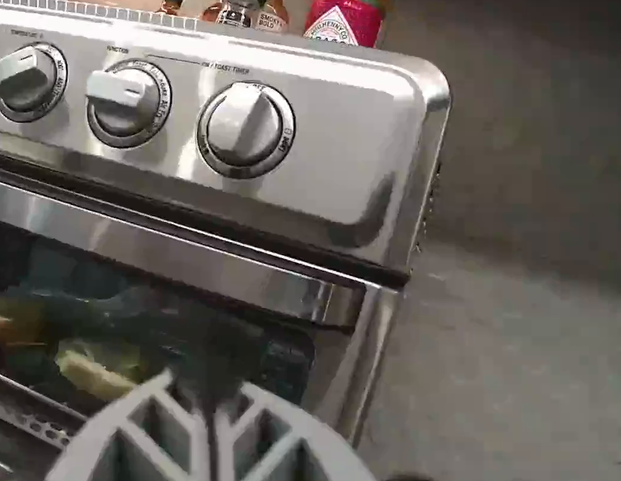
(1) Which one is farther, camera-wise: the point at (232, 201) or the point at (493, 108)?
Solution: The point at (493, 108)
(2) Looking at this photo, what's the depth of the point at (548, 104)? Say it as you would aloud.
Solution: Six hundred thirty-seven millimetres
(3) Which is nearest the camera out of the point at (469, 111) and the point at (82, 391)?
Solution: The point at (82, 391)
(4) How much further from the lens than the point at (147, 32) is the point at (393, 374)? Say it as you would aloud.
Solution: Three hundred forty-six millimetres
